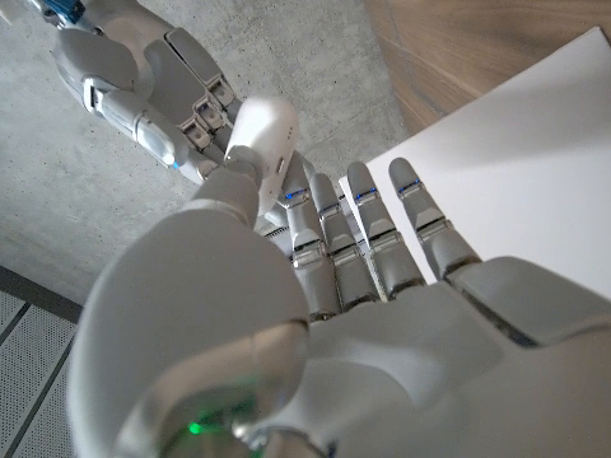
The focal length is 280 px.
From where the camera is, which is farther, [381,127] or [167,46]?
[381,127]

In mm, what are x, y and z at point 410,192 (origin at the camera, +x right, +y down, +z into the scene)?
(49, -15, 127)

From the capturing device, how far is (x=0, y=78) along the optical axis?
0.82 meters

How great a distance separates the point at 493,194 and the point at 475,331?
17.3 centimetres

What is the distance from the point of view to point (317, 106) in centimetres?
89.0

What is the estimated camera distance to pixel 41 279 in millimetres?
1218

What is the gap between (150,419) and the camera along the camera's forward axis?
4.6 cm

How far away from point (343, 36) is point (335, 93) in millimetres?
137

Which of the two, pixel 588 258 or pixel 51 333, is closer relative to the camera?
pixel 588 258

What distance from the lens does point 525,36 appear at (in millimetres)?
239

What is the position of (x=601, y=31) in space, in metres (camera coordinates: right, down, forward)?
(0.192, -0.118, 0.169)

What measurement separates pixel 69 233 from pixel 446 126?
1305mm

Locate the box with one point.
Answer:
[567, 166]

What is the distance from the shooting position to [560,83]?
0.18 meters

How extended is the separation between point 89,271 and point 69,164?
0.44 m

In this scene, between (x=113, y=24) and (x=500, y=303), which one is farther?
(x=113, y=24)

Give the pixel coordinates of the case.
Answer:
[259, 140]

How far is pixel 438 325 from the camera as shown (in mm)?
61

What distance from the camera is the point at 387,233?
117mm
